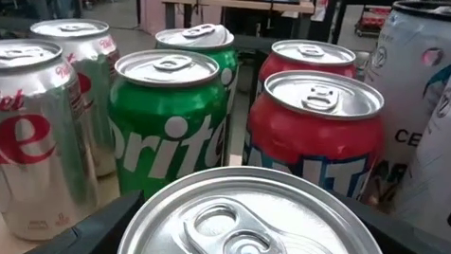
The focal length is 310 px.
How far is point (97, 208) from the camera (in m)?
0.232
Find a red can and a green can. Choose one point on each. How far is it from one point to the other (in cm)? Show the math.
Red can: pixel (314, 132), depth: about 12.7 cm
Green can: pixel (167, 98), depth: about 14.3 cm
Offset across the image: about 6.5 cm
Depth offset = 14.3 - 12.7 = 1.6 cm
Straight-line distance = sqrt(offset across the image^2 + depth offset^2) = sqrt(6.5^2 + 1.6^2) = 6.7 cm
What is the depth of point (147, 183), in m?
0.164
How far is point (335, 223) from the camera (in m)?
0.070
